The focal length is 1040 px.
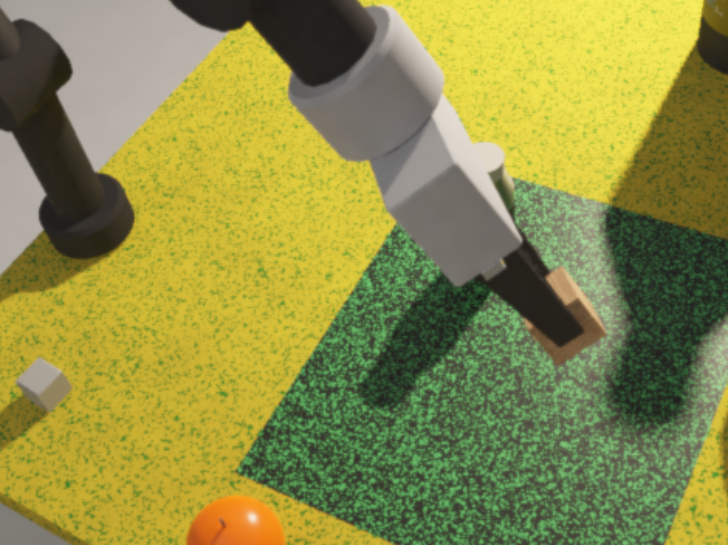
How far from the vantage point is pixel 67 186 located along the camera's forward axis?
82.7cm

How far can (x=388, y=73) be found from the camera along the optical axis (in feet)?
1.496

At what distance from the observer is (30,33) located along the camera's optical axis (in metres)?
0.749

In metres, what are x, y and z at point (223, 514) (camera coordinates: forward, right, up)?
(0.650, -0.088, -0.151)

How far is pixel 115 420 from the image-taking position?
2.538 feet

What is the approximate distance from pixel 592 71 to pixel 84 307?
487 millimetres

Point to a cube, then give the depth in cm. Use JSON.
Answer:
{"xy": [44, 384], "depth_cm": 77.1}

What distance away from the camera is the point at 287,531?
70.0cm

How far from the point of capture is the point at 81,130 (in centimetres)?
190.5

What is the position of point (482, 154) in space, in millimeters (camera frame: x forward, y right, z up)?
(742, 84, 84)

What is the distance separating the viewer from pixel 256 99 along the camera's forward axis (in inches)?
38.24

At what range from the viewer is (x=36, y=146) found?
0.790 metres
